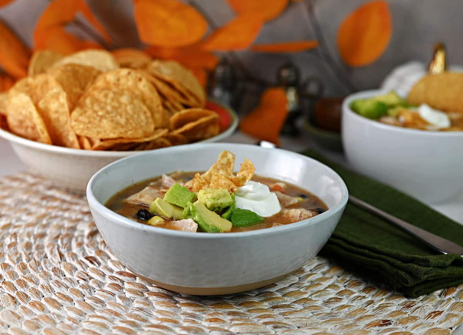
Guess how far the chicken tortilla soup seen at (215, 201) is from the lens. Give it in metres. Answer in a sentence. The distance from the camera to the chicken tortilla soup seen at (215, 201) is 0.52 metres.
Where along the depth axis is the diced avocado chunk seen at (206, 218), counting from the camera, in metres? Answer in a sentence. From the viewpoint of this photo, the diced avocado chunk seen at (206, 218) is 0.51 metres away.
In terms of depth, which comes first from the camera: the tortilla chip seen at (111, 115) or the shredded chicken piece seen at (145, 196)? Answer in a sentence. The nearer to the camera, of the tortilla chip seen at (111, 115) and the shredded chicken piece seen at (145, 196), is the shredded chicken piece.
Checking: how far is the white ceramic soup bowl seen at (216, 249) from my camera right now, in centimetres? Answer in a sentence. From the lens, the white ceramic soup bowl seen at (216, 249) is about 48 centimetres away.
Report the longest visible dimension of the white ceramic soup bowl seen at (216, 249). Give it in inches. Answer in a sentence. Measured along its longest side, the white ceramic soup bowl seen at (216, 249) is about 6 inches.
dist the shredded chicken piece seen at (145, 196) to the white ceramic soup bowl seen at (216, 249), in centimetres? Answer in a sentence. A string stretched from the shredded chicken piece seen at (145, 196) to the white ceramic soup bowl seen at (216, 249) would measure 9 centimetres.
